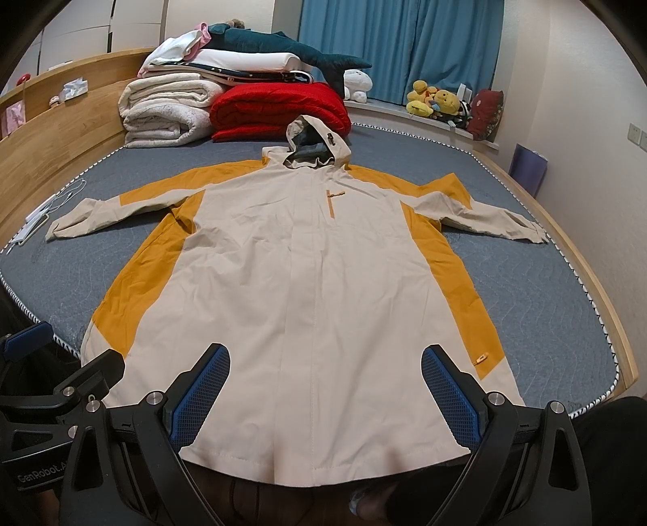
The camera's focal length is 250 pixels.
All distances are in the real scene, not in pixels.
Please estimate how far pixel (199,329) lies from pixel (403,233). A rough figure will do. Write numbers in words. Four hundred two millimetres
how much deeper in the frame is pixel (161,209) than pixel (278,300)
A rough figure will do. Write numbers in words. One hundred sixty-eight millimetres
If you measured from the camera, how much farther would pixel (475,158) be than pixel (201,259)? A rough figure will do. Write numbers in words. Eight hundred thirty millimetres
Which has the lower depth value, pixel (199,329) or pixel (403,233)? Pixel (199,329)
